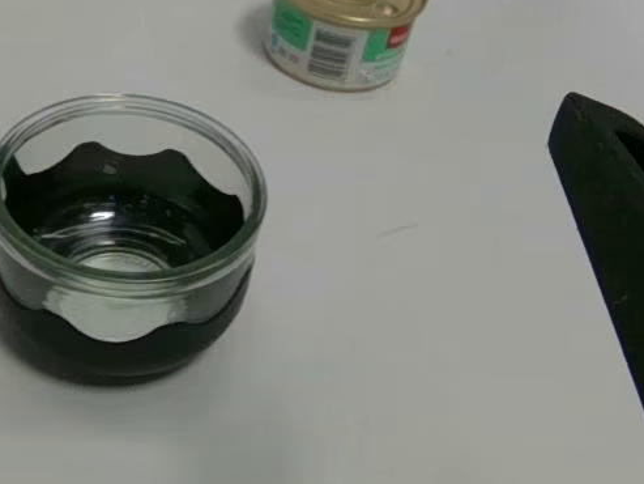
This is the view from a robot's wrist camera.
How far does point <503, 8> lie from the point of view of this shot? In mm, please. 450 mm
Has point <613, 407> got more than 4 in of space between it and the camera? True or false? true
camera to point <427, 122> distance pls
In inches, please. 14.2 in
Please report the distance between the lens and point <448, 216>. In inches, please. 12.6 in
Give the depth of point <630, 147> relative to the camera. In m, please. 0.112 m
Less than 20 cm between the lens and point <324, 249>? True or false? false
